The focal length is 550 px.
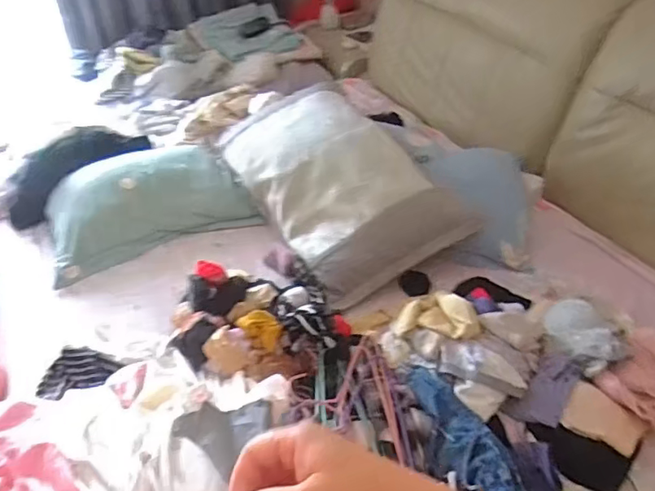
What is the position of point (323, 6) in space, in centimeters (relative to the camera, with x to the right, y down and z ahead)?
(-2.0, -119.0, 273.4)

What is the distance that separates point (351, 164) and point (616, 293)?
766 millimetres

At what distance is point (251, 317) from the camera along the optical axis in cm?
109.6

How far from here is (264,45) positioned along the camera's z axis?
2.49 metres

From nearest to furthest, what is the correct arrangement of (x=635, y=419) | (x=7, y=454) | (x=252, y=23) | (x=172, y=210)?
1. (x=7, y=454)
2. (x=635, y=419)
3. (x=172, y=210)
4. (x=252, y=23)

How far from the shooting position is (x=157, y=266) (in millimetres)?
1394

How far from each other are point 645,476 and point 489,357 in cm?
33.1

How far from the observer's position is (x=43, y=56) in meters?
2.47

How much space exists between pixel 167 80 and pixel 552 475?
6.033 feet

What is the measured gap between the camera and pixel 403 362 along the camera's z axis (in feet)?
3.76

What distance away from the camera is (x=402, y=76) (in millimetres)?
2109

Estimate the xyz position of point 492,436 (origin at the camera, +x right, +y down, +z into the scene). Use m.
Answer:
(0.297, 0.345, 0.990)

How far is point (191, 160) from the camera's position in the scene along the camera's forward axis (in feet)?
5.18

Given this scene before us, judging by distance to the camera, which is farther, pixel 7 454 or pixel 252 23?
pixel 252 23

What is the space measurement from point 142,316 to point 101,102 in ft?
3.94

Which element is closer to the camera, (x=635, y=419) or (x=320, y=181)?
(x=635, y=419)

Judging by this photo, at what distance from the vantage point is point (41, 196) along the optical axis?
58.36 inches

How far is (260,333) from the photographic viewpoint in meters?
1.09

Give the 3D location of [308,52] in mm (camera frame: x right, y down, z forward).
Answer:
(-84, -867, 2471)

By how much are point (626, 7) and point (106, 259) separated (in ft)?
4.83

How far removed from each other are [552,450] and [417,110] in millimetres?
1383

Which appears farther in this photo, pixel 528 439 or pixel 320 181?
pixel 320 181

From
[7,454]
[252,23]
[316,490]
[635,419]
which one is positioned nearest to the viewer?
[316,490]
